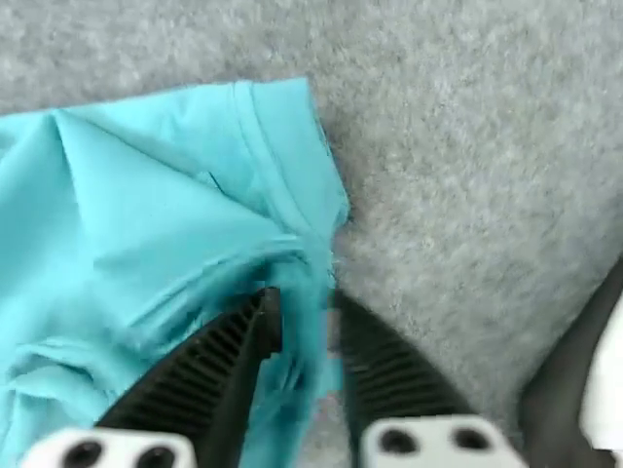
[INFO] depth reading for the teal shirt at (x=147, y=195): 143 mm
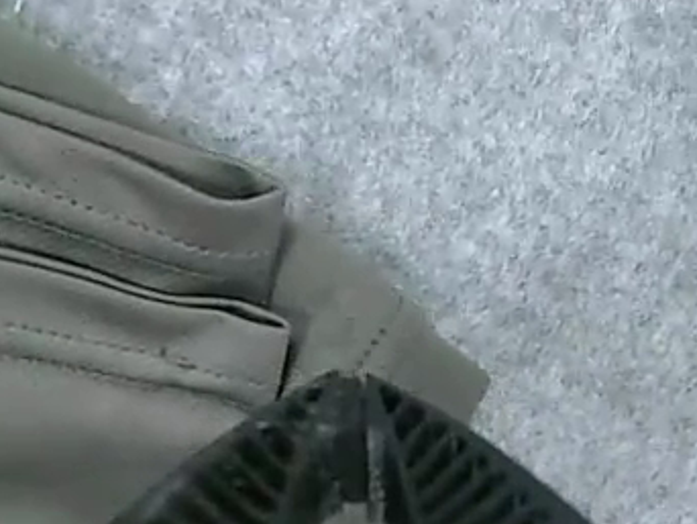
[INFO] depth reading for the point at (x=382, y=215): 197 mm
